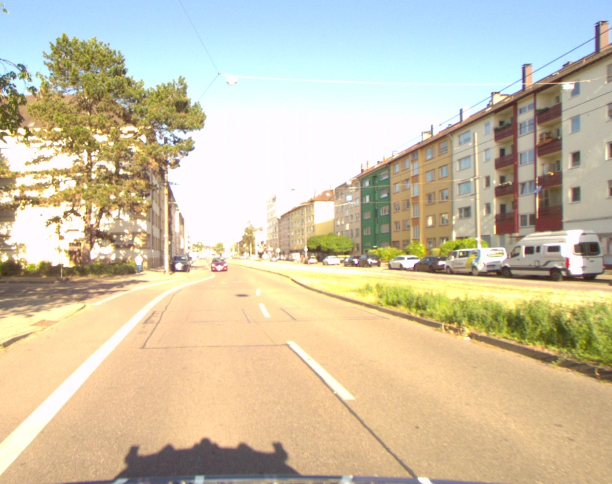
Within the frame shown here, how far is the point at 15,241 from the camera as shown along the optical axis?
4067 centimetres

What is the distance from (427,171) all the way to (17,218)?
50.4 metres

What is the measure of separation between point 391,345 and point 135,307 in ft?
28.1

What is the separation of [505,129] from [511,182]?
5.40 m

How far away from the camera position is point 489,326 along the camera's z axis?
823 centimetres

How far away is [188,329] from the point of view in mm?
9451

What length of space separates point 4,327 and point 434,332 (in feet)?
30.7

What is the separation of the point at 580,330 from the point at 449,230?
5194 centimetres

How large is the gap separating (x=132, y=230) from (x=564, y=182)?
38492 millimetres

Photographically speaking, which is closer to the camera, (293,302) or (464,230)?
(293,302)

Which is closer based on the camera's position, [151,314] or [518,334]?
[518,334]

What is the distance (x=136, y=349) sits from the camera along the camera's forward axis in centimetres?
730

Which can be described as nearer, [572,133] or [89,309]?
[89,309]

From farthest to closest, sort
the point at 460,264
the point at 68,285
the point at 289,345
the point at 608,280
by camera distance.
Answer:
the point at 460,264, the point at 608,280, the point at 68,285, the point at 289,345

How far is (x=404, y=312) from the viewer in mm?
11141

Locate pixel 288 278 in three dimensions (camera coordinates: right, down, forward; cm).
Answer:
(-144, 228, 2758)

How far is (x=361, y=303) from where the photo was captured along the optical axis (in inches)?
529

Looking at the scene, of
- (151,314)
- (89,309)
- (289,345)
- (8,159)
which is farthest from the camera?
(8,159)

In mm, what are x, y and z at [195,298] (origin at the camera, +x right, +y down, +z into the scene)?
(-4312, 2138, 15967)

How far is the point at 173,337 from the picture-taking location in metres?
8.45

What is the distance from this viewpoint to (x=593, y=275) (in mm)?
27865

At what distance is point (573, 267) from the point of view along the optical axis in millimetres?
27728

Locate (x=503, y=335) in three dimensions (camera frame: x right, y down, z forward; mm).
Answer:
(2970, 1514, 7919)
